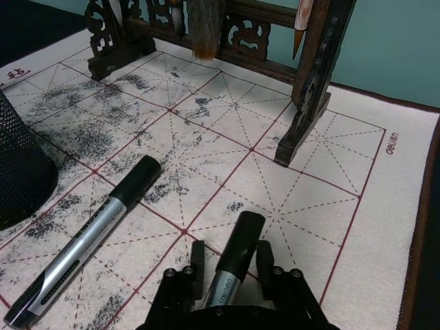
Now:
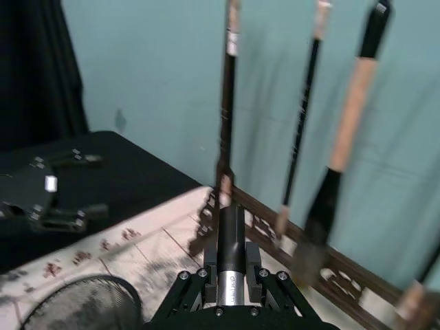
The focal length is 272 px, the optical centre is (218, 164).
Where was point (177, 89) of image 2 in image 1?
out of view
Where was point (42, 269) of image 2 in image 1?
out of view
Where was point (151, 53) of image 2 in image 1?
out of view
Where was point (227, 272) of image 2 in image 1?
moved
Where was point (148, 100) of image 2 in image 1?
out of view
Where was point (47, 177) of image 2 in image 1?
out of view
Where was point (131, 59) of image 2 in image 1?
out of view
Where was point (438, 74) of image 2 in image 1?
out of view
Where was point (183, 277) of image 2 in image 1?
on the gripper
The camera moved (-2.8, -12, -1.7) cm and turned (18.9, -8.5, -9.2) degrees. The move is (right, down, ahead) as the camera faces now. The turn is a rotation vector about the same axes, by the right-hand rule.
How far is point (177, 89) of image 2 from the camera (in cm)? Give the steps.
Same point in image 1: out of view, so can't triangulate
Depth by eye ≈ 75.6 cm
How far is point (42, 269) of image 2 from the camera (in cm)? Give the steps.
Same point in image 1: out of view, so can't triangulate
Depth by eye ≈ 48.3 cm
